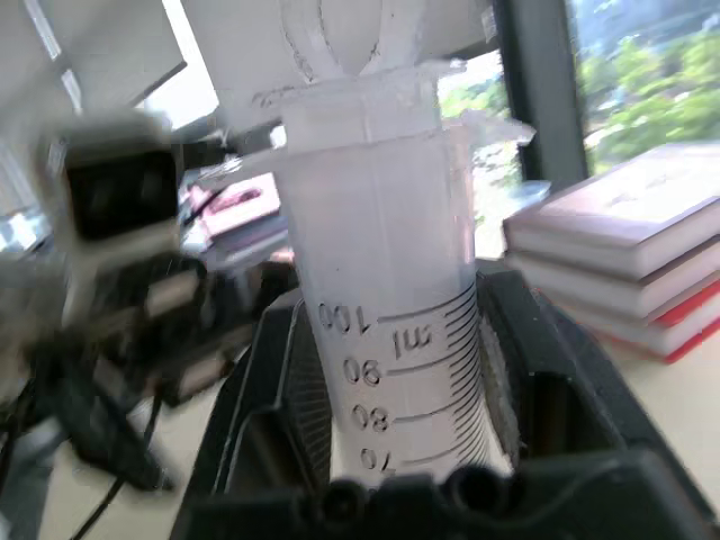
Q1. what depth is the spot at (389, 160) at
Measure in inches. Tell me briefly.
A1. Around 2.7 inches.

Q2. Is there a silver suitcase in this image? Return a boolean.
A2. false

